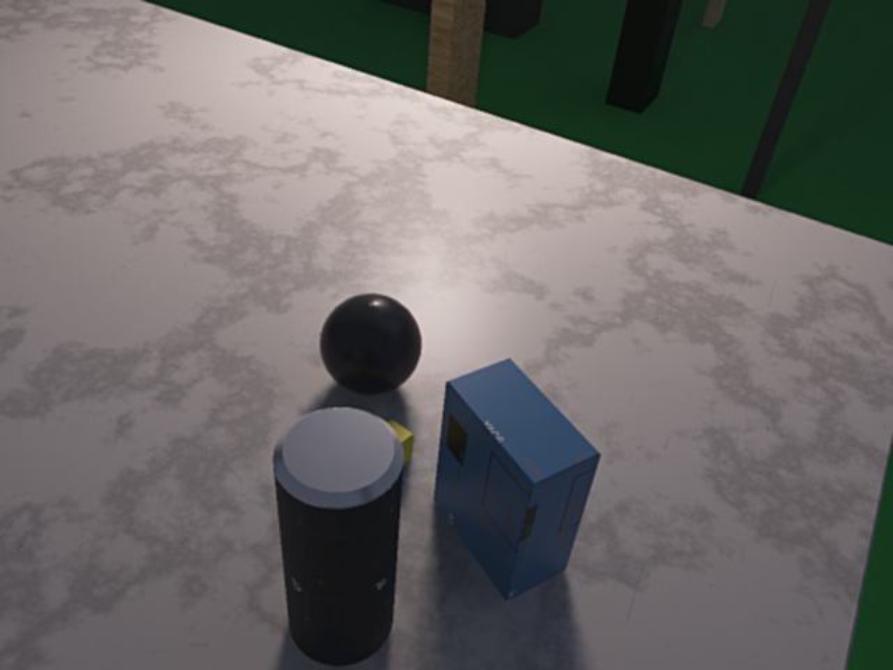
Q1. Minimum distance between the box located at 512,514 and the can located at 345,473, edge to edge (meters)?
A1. 0.054

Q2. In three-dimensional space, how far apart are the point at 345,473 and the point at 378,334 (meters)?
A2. 0.186

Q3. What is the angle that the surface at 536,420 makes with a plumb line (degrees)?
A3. 90

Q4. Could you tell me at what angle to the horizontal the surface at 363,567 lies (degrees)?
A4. 90

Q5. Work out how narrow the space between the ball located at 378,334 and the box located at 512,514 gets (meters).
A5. 0.074

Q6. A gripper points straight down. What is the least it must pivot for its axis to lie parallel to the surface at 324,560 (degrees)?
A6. 0

